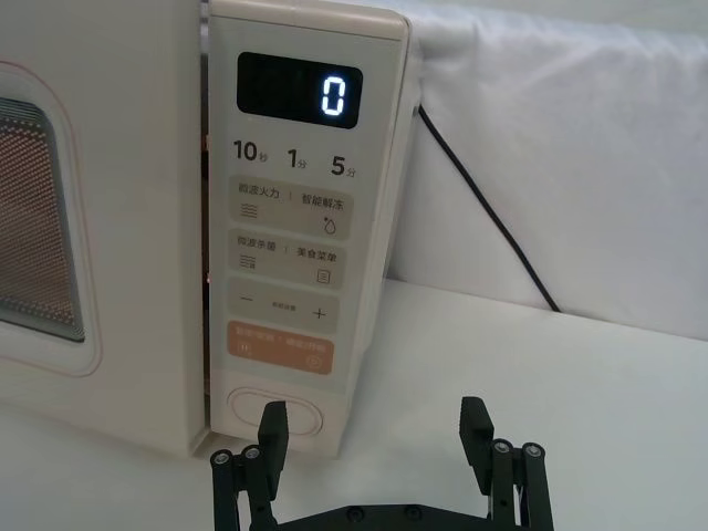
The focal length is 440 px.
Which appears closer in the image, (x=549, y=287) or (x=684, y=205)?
(x=684, y=205)

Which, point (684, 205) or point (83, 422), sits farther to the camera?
point (684, 205)

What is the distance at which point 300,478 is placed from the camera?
0.898ft

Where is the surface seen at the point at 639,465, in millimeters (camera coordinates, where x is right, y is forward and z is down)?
(212, 318, 145)

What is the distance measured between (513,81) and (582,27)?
7.1 centimetres

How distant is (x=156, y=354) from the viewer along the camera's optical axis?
251 mm

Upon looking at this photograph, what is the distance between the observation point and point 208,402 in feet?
0.917

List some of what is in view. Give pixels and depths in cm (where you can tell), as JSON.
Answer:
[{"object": "microwave door", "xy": [112, 133], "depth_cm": 19.6}, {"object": "black cable", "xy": [493, 215]}, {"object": "oval cream button", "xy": [304, 418], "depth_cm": 26.8}]

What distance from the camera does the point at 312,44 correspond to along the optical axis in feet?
0.586

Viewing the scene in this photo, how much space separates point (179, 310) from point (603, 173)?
408 millimetres

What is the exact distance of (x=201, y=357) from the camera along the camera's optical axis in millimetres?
262

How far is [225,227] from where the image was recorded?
221 mm

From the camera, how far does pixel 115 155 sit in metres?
0.201

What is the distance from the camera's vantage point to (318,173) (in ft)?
0.661

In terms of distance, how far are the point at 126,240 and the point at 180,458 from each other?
5.70 inches

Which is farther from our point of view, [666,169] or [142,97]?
[666,169]

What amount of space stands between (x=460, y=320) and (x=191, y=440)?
11.59 inches

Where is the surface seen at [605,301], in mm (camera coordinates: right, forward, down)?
(282, 482, 37)
